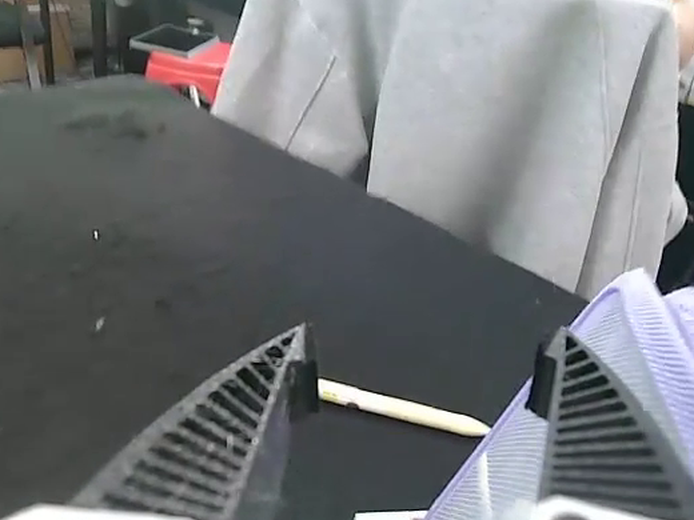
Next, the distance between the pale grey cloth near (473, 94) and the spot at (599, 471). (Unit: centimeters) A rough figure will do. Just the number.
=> 62
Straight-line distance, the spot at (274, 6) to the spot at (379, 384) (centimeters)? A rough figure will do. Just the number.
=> 56
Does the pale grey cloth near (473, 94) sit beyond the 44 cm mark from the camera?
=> Yes.
